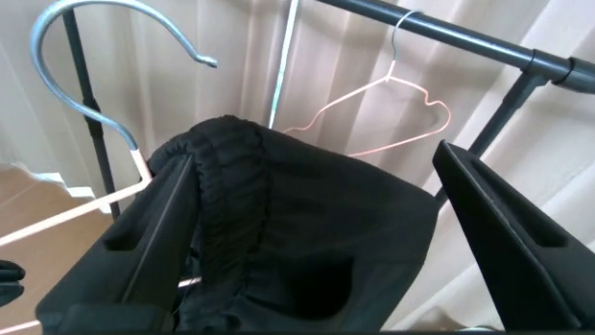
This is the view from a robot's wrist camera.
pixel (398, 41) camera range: 611 millimetres.
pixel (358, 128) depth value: 759 millimetres.
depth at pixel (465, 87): 632 millimetres.
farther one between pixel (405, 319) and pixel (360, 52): Pixel (405, 319).
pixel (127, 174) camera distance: 1071 millimetres.
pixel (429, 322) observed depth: 1106 millimetres.
